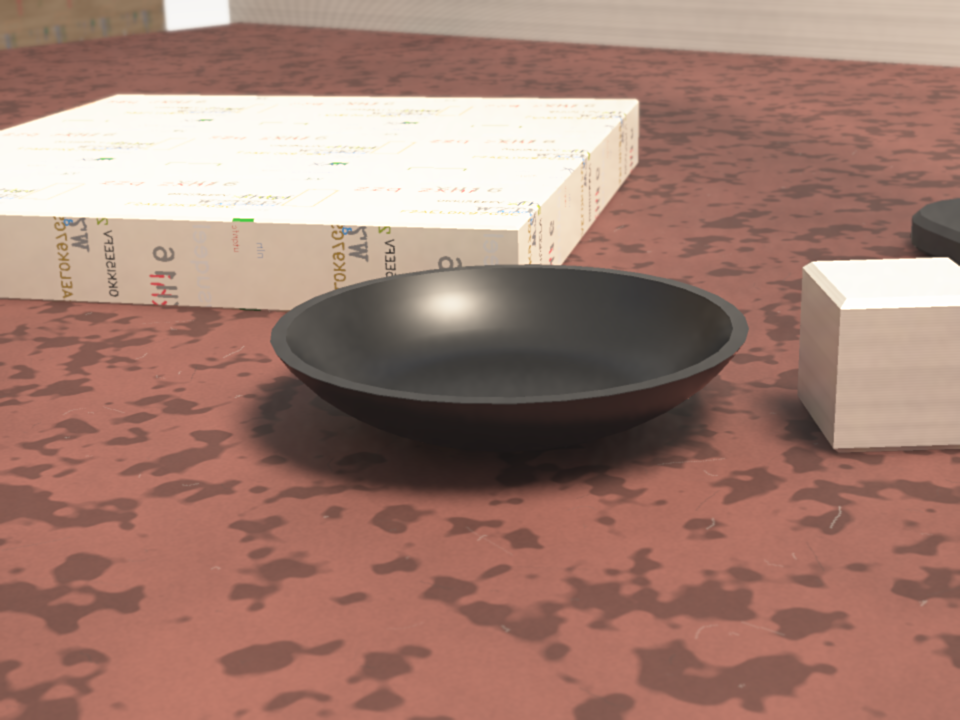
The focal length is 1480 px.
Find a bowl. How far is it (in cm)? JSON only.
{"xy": [509, 352], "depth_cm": 31.9}
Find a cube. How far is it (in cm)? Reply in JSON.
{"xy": [882, 353], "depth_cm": 26.4}
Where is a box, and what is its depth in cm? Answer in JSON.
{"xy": [296, 193], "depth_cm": 39.0}
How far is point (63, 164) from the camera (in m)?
0.440
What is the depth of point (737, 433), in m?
0.281
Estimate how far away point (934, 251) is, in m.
0.397
